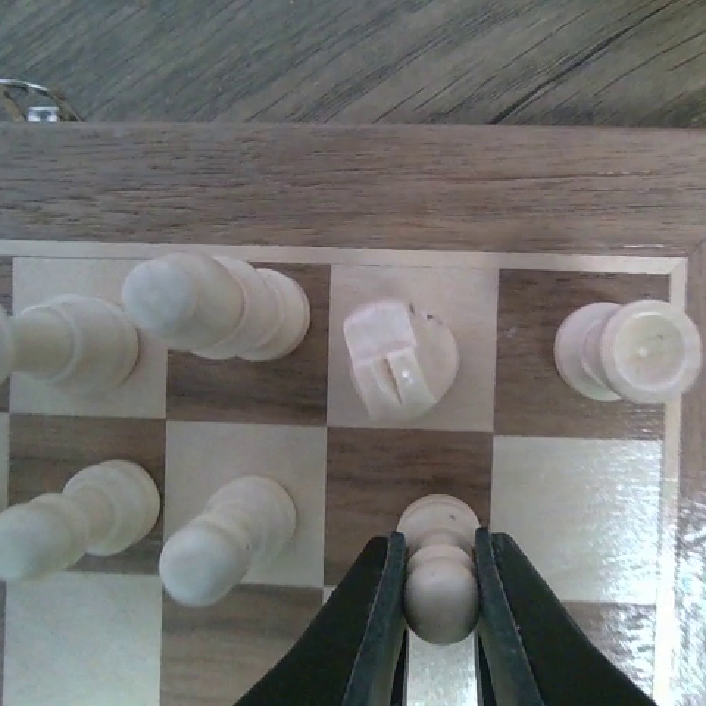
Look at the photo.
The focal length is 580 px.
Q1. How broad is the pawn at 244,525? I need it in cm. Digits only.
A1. 1.1

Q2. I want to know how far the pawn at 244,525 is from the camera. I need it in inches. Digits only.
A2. 3.6

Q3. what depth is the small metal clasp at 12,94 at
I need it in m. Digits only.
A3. 0.133

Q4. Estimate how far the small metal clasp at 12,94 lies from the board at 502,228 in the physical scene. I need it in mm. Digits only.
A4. 121

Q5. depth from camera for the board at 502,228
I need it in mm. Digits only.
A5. 105

